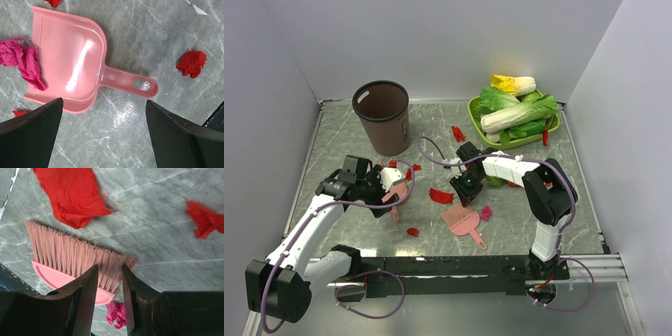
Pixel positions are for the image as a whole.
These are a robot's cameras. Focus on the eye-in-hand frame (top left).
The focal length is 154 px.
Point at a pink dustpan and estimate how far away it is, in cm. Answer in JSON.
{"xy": [67, 60], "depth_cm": 24.4}
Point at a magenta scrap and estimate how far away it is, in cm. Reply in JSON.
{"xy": [19, 60], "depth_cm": 22.6}
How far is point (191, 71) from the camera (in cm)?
21.2
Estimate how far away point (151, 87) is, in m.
0.20
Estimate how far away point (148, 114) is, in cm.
14.1
